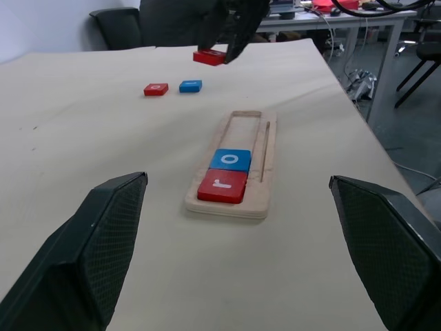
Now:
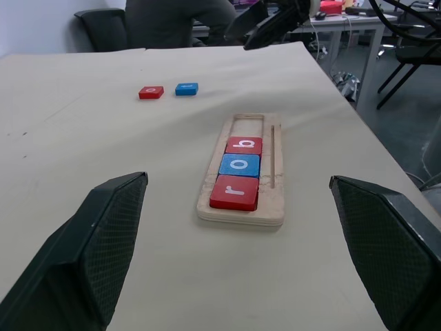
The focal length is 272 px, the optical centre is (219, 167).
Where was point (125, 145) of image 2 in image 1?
[125, 139]
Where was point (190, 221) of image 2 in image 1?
[178, 212]
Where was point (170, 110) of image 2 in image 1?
[172, 107]
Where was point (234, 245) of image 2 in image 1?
[217, 235]
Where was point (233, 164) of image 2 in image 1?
[224, 159]
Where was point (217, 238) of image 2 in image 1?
[201, 229]
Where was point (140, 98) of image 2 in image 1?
[145, 95]
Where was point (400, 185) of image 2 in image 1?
[390, 182]
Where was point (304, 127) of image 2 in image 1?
[301, 124]
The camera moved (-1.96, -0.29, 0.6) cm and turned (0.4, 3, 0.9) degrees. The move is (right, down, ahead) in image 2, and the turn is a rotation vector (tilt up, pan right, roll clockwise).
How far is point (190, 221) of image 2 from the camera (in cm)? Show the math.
In image 1: (178, 212)
Lens distortion: small
Corrected for the turn = (178, 212) rotated by (-0.4, -3, -0.9) degrees = (164, 215)
Parallax in x = 164 - 190 = -26 px
Pixels from centre = 164 - 219 = -55 px
Depth = (focal length · move right - pixels from centre · move ahead) / parallax = (272 · (-1.96) - (-55) · 0.6) / (-26) = (-533.12 - (-33)) / (-26) = -500.12 / (-26) = 19.2 cm
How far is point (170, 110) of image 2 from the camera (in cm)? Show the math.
In image 1: (172, 107)
Lens distortion: small
Corrected for the turn = (172, 107) rotated by (-0.4, -3, -0.9) degrees = (156, 109)
Parallax in x = 156 - 170 = -14 px
Pixels from centre = 156 - 219 = -63 px
Depth = (focal length · move right - pixels from centre · move ahead) / parallax = (272 · (-1.96) - (-63) · 0.6) / (-14) = (-533.12 - (-37.8)) / (-14) = -495.32 / (-14) = 35.4 cm
